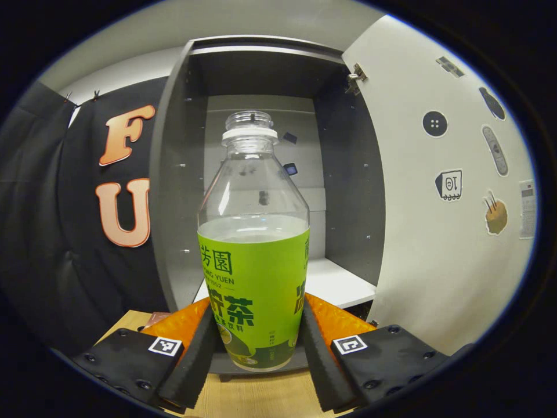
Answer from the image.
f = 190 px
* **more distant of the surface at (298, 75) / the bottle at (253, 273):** the surface at (298, 75)
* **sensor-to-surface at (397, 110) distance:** 22.6 cm
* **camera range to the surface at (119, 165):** 55.1 cm
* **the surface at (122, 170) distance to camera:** 55.7 cm
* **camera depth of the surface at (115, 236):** 55.7 cm
